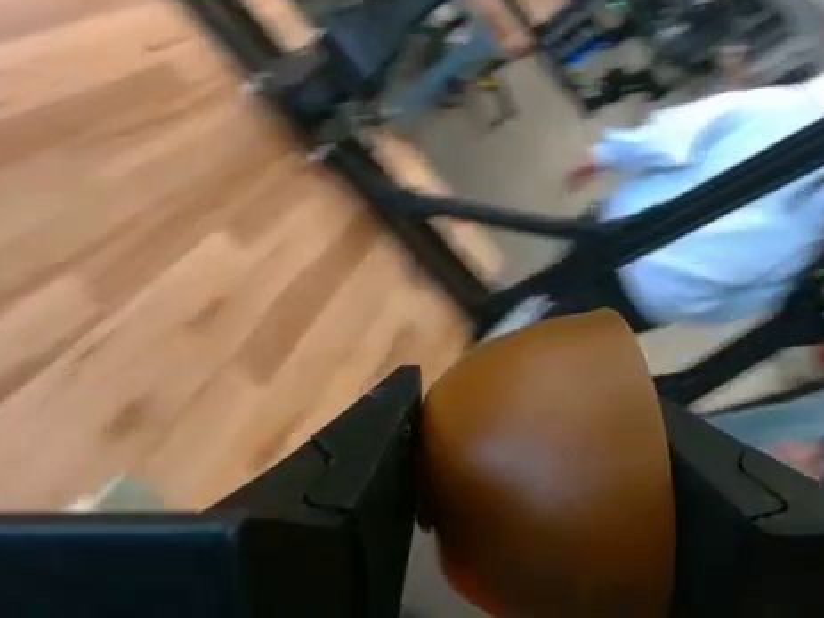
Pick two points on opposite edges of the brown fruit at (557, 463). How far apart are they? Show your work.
Physical span ≈ 3.7 cm
Edges: (420, 463), (670, 463)
Span in pixels = 670 − 420 = 250 px
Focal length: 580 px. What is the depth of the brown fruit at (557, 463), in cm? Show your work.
Depth = focal length × physical span ÷ span in pixels = 580 × 3.7 ÷ 250 = 8.6 cm
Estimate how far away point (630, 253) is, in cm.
66.9
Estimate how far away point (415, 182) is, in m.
0.83
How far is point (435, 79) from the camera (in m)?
1.67
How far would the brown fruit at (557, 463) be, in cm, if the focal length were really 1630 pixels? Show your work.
Depth = focal length × physical span ÷ span in pixels = 1630 × 3.7 ÷ 250 = 24.1 cm
